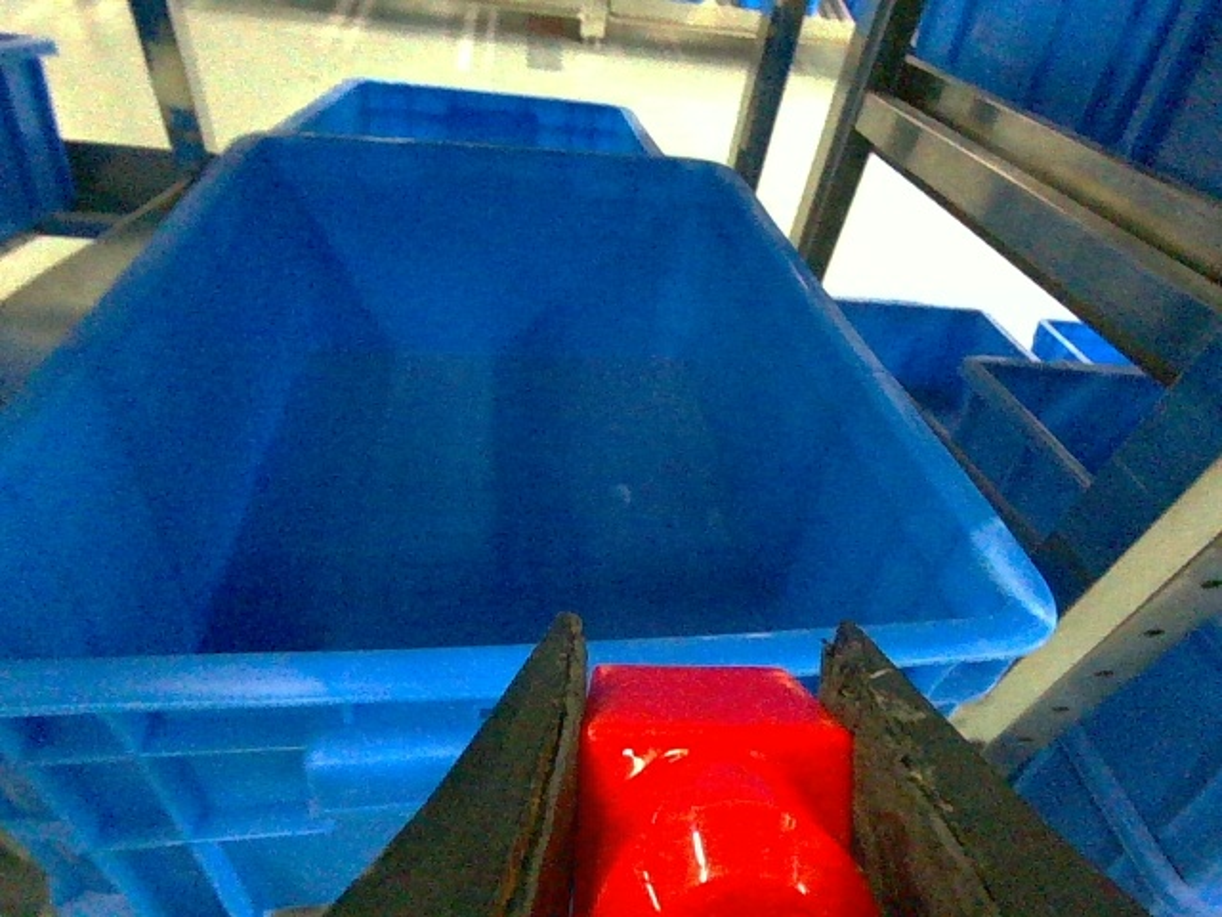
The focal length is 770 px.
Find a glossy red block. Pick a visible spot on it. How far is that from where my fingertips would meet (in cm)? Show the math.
Where the fingertips would meet: pixel (689, 650), depth ~ 10.1 cm
Glossy red block: pixel (711, 782), depth ~ 7.4 cm
Forward = object depth - fingertip depth = 7.4 - 10.1 = -2.7 cm
Right of the fingertips ~ 0.0 cm
Down from the fingertips ~ 0.7 cm
Total distance = sqrt(forward**2 + right**2 + down**2) = sqrt((-2.7)**2 + 0.0**2 + 0.7**2) = 2.8 cm
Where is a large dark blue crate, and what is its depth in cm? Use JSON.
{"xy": [516, 497], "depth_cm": 50.2}
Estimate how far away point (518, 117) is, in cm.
93.6
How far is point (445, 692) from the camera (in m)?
0.185
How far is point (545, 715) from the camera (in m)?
0.077
